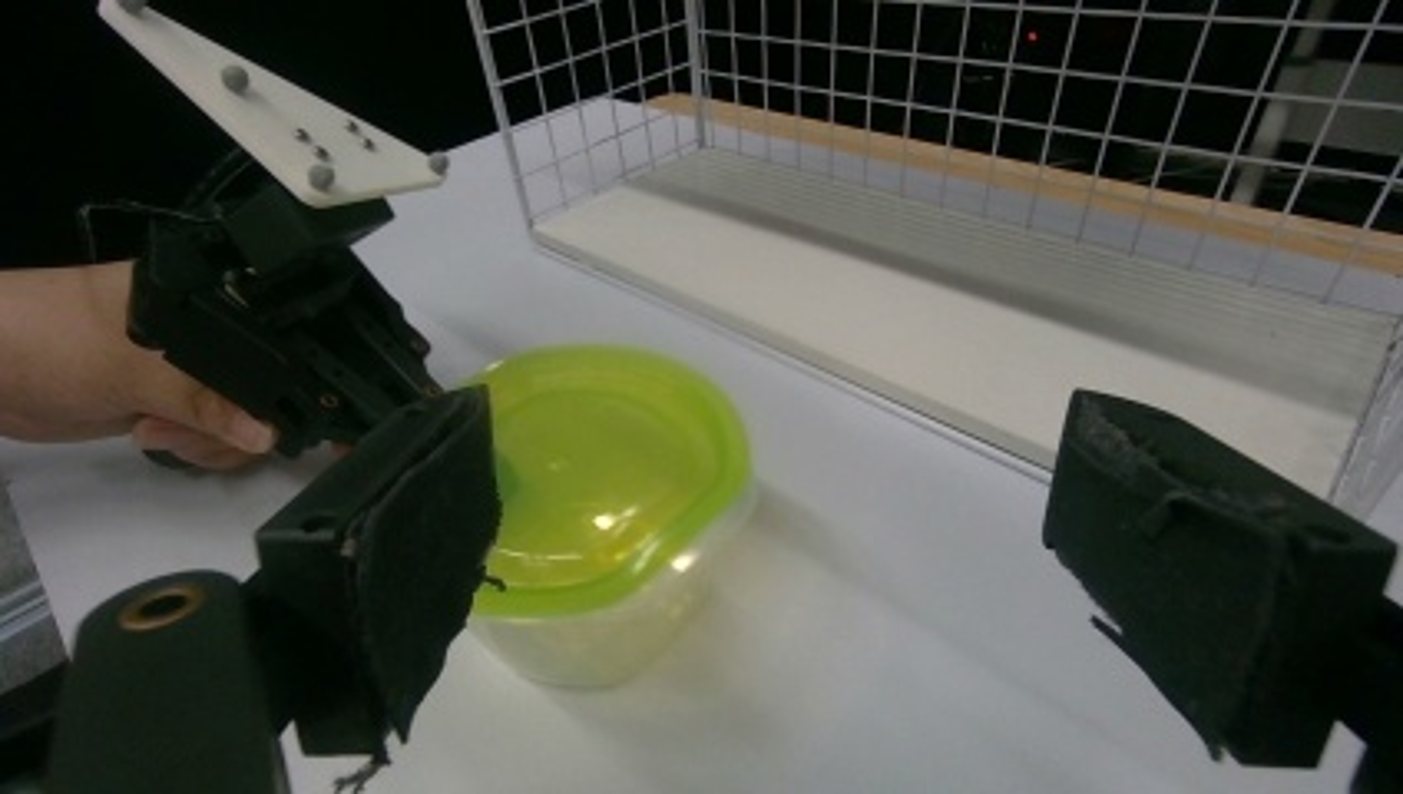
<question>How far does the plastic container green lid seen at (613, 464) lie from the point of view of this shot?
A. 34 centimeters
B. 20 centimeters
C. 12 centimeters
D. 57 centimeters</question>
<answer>B</answer>
